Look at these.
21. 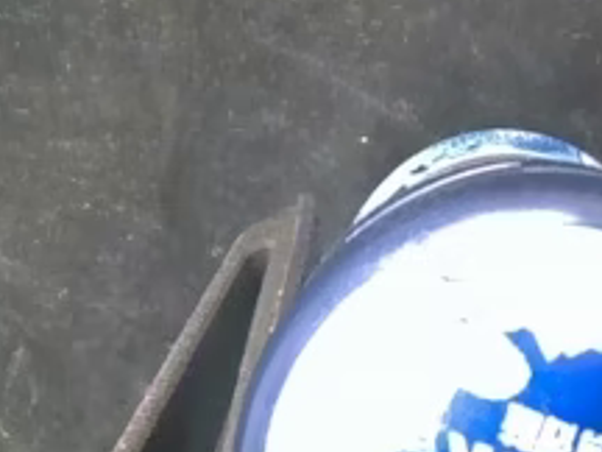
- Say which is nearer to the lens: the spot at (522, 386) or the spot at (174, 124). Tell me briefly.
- The spot at (522, 386).
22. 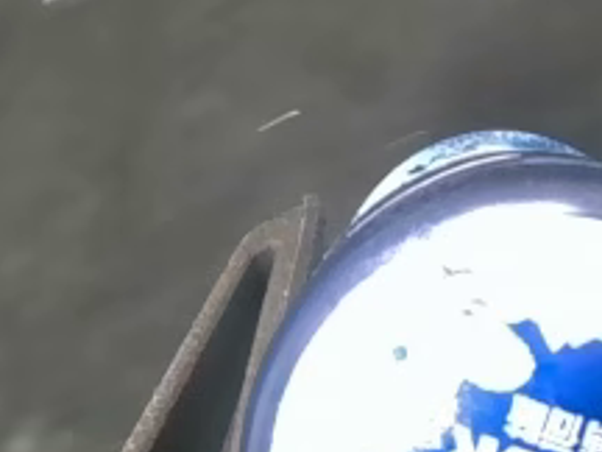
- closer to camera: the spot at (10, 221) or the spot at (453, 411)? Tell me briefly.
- The spot at (453, 411) is nearer the lens.
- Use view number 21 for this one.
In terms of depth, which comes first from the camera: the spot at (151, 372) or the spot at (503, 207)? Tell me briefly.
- The spot at (503, 207) is closest.
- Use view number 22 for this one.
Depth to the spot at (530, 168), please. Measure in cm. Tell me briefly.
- I'd estimate 6.3 cm.
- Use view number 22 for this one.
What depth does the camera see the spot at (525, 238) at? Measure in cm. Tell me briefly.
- Roughly 6.1 cm.
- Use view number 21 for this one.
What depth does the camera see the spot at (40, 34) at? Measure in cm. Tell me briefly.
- 14.6 cm or so.
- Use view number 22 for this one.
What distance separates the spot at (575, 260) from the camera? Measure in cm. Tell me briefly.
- It's about 6.1 cm away.
